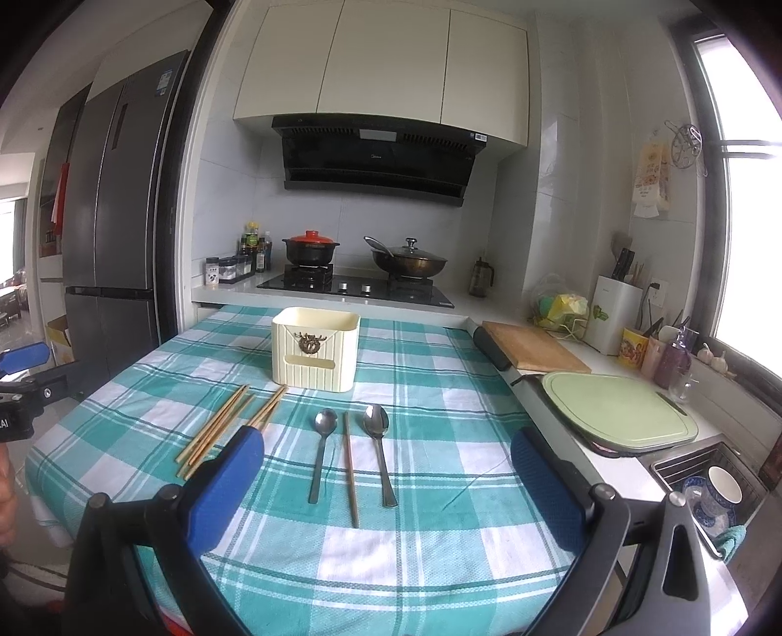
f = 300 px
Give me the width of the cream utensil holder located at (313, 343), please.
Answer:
0.160 m
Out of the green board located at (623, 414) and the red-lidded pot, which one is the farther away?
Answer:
The red-lidded pot
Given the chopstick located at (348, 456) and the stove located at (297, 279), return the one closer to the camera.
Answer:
The chopstick
